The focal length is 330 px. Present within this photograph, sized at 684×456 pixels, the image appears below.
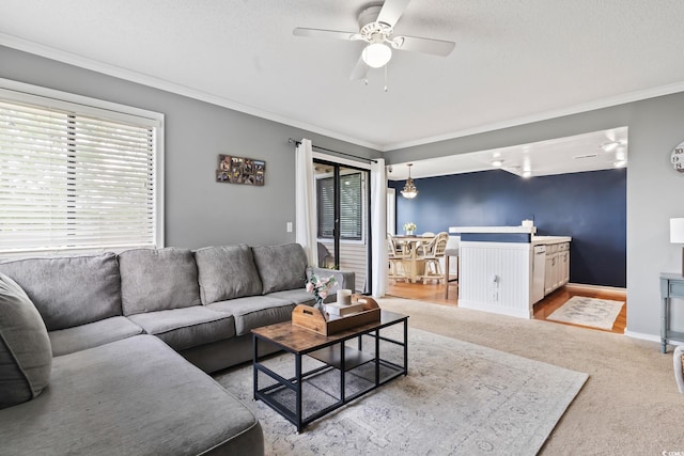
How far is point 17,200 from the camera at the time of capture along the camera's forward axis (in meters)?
2.41

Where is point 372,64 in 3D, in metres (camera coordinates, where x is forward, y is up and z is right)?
(2.07, 1.01, 0.19)

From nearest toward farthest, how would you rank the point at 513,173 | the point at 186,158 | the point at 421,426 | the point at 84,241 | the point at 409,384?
1. the point at 421,426
2. the point at 409,384
3. the point at 84,241
4. the point at 186,158
5. the point at 513,173

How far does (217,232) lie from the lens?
3459 millimetres

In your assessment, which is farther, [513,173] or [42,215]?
[513,173]

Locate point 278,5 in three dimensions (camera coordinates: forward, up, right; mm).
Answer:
(1992, 1326, -379)

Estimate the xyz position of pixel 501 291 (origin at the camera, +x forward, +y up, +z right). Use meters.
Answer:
(4.31, -0.81, 2.06)

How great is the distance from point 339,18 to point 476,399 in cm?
255

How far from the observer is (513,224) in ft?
22.5

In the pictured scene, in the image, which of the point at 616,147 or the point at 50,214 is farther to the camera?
the point at 616,147

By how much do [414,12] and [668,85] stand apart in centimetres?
278

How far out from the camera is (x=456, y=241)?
7.17 meters

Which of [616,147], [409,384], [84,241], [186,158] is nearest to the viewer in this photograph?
[409,384]

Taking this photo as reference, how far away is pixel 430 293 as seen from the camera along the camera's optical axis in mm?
5570

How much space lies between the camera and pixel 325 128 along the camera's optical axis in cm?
451

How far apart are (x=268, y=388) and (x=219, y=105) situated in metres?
2.77

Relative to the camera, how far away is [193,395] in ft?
4.18

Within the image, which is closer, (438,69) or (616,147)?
(438,69)

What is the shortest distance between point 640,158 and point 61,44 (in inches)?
201

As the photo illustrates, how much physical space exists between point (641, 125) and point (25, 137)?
532 cm

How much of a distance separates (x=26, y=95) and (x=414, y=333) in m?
3.77

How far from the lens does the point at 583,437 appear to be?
1737 millimetres

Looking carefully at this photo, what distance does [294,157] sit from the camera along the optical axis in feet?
13.6
